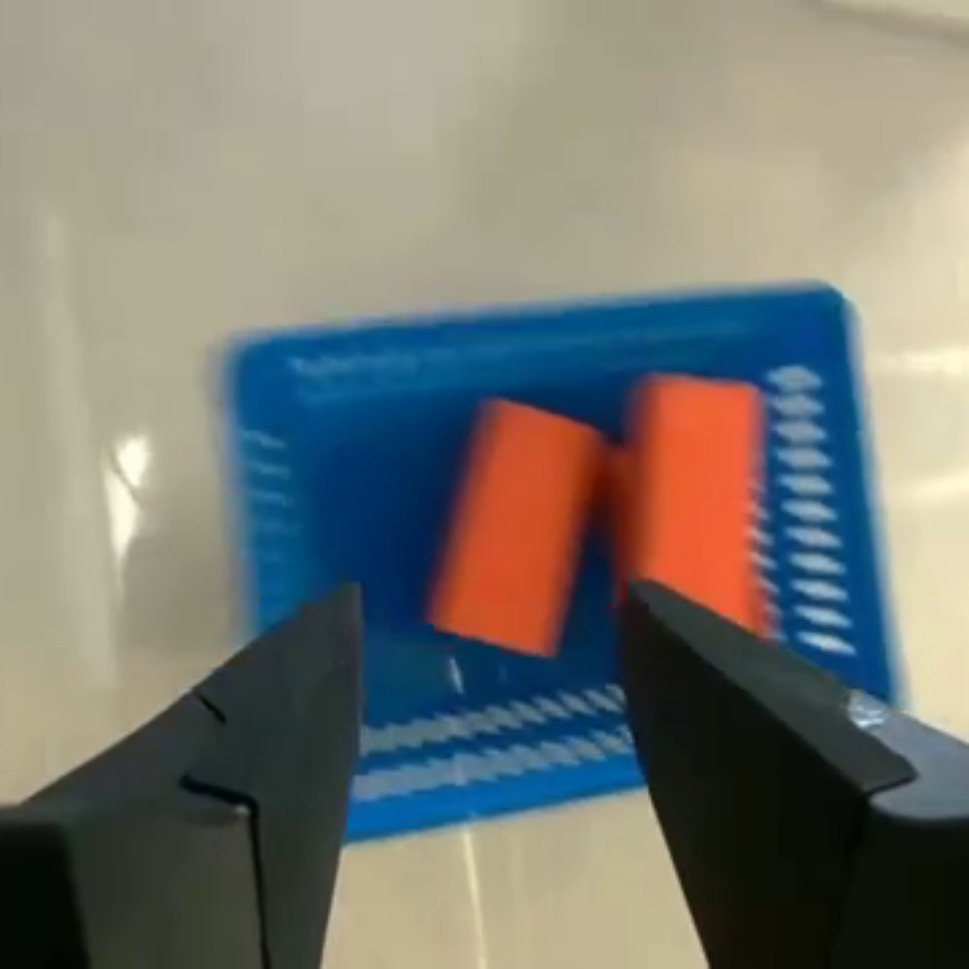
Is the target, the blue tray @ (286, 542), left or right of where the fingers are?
left
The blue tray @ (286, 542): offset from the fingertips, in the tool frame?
4.5 cm to the left, then 3.2 cm down, then 9.5 cm forward
